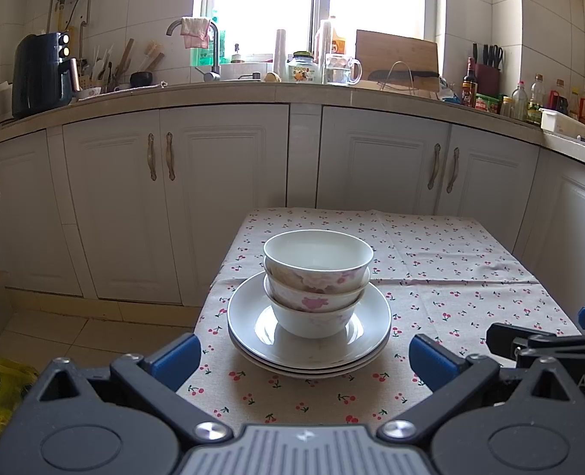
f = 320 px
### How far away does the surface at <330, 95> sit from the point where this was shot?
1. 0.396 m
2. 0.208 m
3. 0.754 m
3.

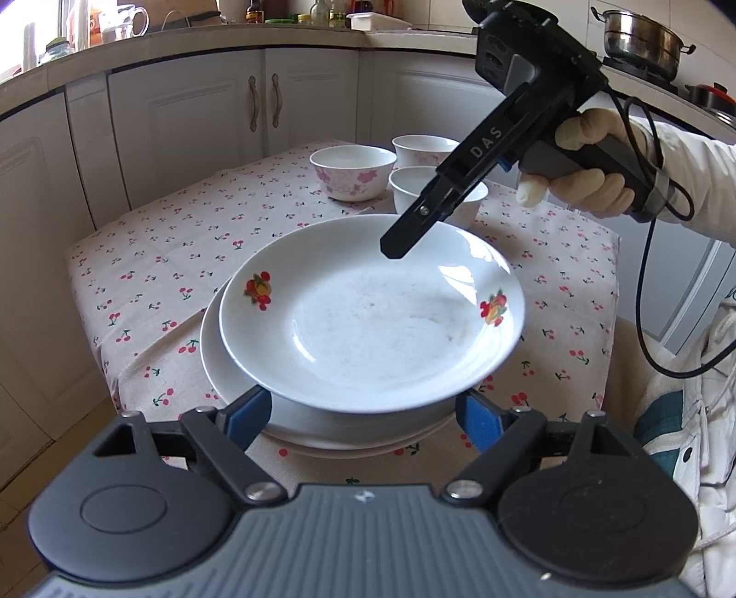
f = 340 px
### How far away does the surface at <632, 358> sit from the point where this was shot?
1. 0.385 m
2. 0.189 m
1.

